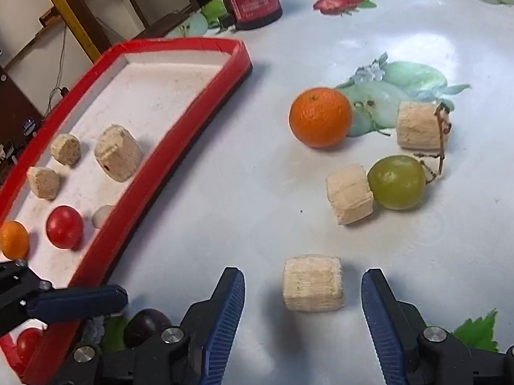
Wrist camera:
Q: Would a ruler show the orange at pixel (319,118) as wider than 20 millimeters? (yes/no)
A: yes
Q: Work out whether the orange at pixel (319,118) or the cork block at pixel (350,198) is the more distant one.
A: orange
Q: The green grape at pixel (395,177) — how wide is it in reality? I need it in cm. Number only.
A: 2.6
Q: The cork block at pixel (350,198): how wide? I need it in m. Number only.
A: 0.019
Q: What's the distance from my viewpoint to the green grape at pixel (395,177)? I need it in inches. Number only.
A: 5.3
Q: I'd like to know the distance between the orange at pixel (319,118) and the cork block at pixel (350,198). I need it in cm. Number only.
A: 5.2
